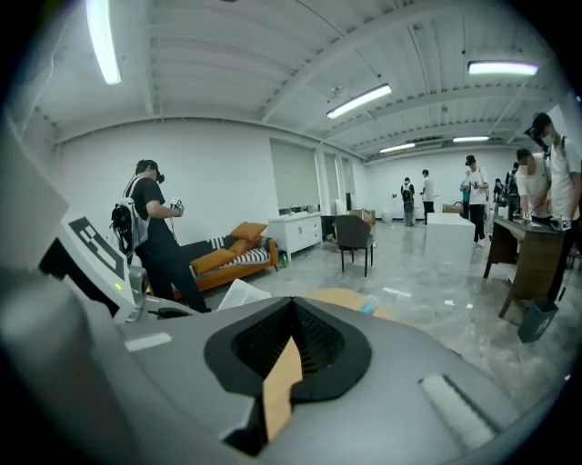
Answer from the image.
* **distance camera to the point at [267, 281]:** 6.0 feet
* **the point at [301, 258] depth value:** 8.4 feet
* **the point at [409, 191] depth:** 11.5 feet
* **camera range gap the point at [393, 172] over the point at [286, 180]:** 4.2 feet
* **measured depth of the point at [216, 267]:** 5.0 feet
* **dist the point at [409, 191] to the point at [406, 192]:** 0.3 feet
* **lens-to-point at [406, 192] distance:** 11.7 feet
* **point-to-point distance the point at [393, 172]–the point at [216, 267]:** 20.0 feet
